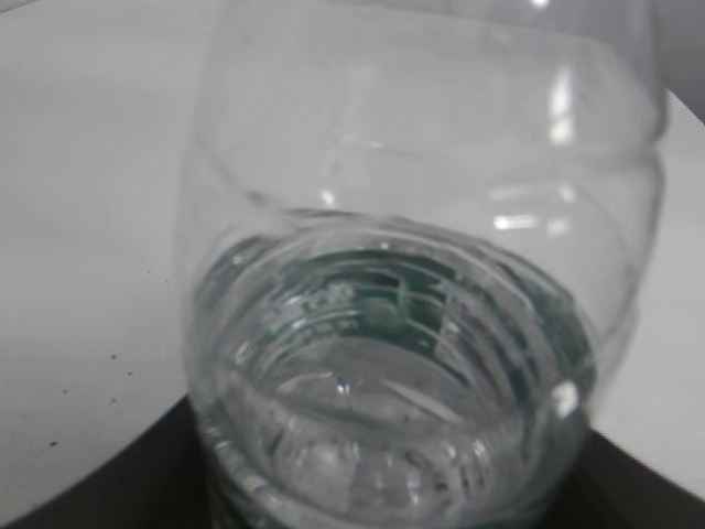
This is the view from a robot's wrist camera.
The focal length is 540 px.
depth order the spot at (419, 168) vs the spot at (659, 395) - farther: The spot at (419, 168).
viewer distance to the spot at (176, 18): 41.3 centimeters.
the spot at (73, 36) camera range: 36.7 centimeters.
the spot at (325, 194) z distance from camera: 26.9 centimeters.
the spot at (672, 327) distance from viewpoint: 21.1 centimeters.
